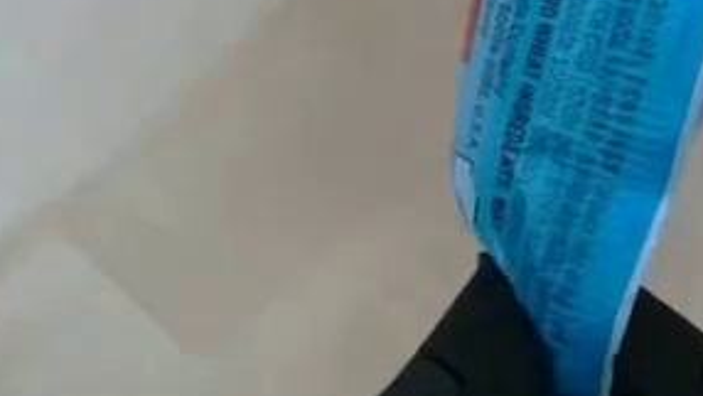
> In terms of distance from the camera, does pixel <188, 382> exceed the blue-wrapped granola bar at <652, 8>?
Yes
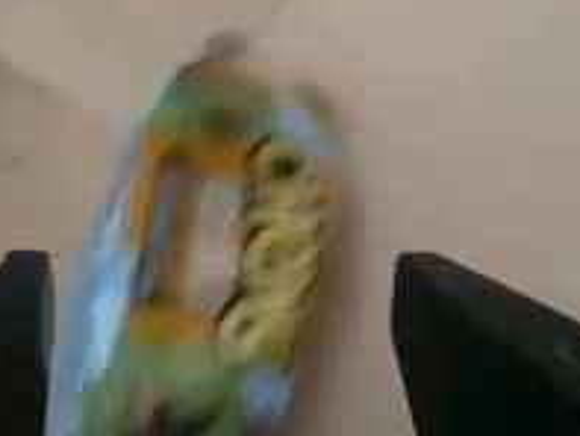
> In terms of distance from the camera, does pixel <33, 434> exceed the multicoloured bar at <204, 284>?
No
